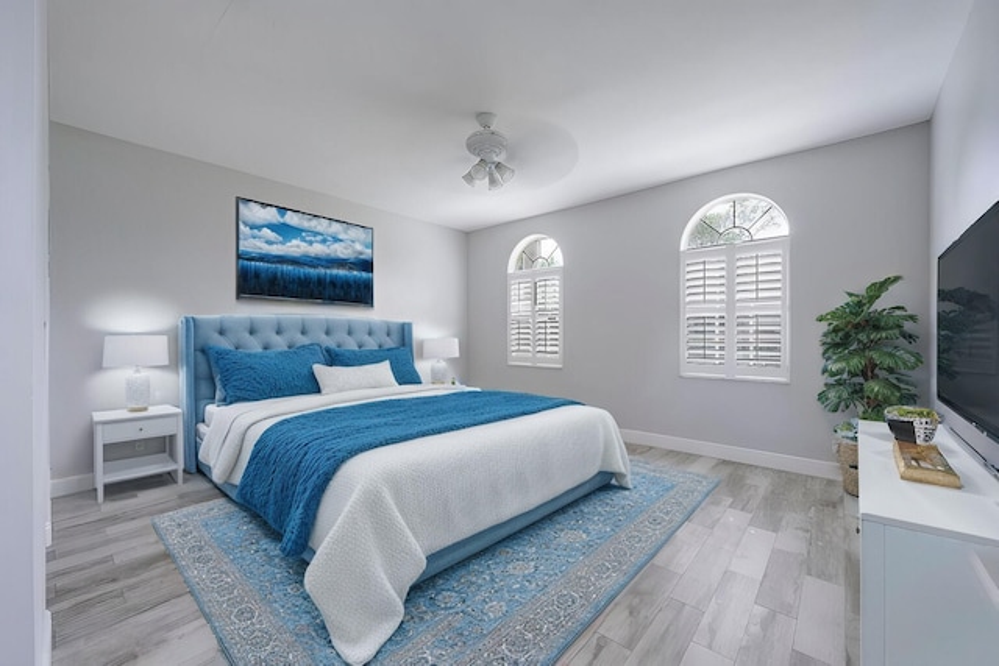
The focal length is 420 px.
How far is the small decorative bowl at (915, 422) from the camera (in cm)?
168.8
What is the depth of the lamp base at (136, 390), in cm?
293.4
